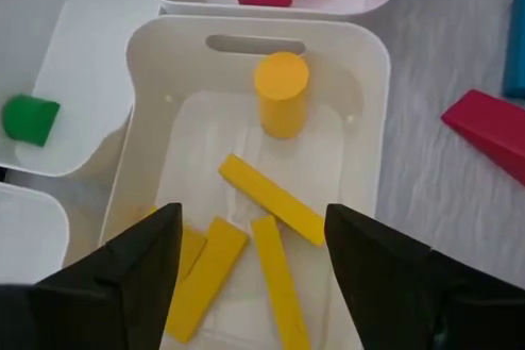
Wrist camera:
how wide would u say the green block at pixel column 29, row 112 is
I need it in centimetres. 3.9 centimetres
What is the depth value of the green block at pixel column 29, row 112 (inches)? 10.6 inches
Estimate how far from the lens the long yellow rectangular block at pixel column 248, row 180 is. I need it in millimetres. 217 millimetres
